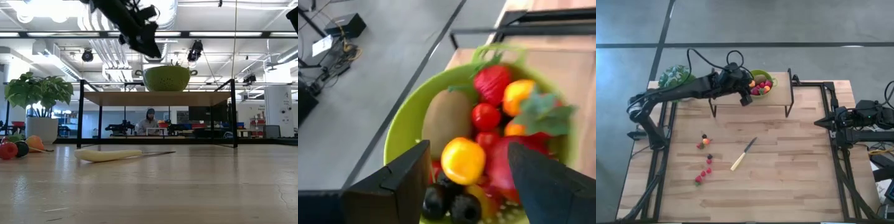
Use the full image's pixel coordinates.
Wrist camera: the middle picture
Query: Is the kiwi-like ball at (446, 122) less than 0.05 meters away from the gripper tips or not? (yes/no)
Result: No
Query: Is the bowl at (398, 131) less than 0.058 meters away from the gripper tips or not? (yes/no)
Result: No
